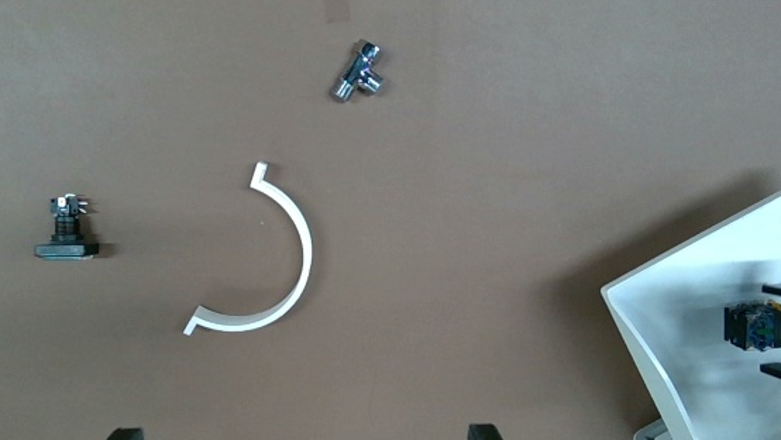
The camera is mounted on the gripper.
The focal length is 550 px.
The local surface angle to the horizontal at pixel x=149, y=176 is 0 degrees.
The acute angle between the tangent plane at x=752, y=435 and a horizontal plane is 76 degrees.
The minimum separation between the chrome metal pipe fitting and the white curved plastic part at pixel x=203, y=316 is 0.09m.
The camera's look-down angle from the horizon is 79 degrees.
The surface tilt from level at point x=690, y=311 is 10 degrees.
